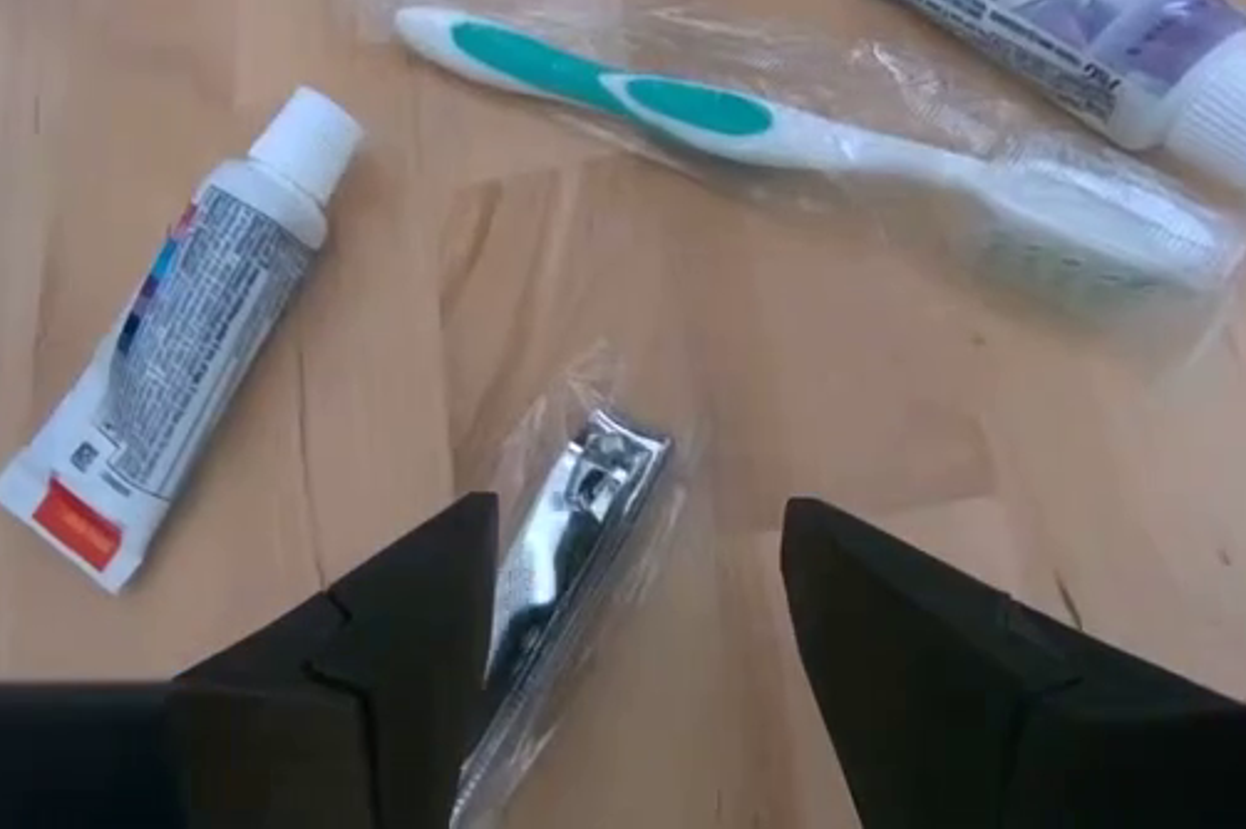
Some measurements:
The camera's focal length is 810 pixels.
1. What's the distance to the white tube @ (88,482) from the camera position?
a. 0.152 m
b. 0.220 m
a.
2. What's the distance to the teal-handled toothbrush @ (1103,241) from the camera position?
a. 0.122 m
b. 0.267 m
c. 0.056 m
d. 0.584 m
a.
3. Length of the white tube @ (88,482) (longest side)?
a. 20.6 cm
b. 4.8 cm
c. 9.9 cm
c.
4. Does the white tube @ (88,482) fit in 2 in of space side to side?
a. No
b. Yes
b.
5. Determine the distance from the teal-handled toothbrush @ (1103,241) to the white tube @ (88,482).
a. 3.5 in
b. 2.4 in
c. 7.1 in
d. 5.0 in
c.
